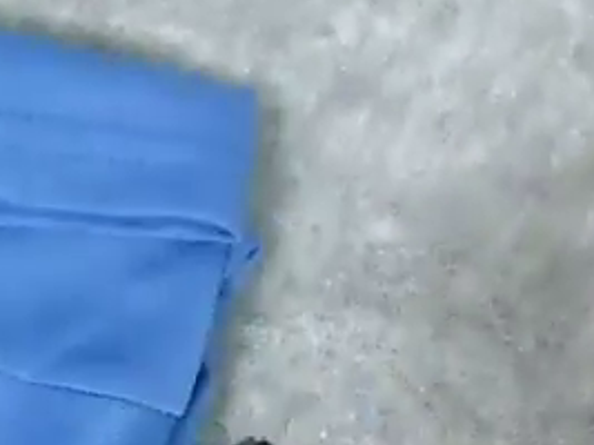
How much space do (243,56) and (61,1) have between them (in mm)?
34

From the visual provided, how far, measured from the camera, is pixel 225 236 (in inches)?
7.59

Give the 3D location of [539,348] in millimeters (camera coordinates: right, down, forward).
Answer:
(49, 25, 202)

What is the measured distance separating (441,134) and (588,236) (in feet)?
0.121

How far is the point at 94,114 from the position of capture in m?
0.191

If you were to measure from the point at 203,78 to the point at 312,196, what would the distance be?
0.099ft

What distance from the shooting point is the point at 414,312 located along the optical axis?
0.199m

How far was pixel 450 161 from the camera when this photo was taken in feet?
0.653

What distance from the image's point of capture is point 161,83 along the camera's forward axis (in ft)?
0.627

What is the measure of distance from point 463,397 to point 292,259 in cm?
4.5

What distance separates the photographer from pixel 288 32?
195mm

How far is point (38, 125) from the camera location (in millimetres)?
190

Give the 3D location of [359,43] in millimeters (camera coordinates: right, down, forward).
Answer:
(12, -34, 196)

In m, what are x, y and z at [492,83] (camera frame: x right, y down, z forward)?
(0.038, -0.027, 0.200)

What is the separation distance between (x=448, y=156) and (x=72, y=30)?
2.95 inches

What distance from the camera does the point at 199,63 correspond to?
193mm

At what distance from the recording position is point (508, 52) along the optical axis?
20.0 centimetres

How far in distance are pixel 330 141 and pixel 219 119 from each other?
0.071 feet
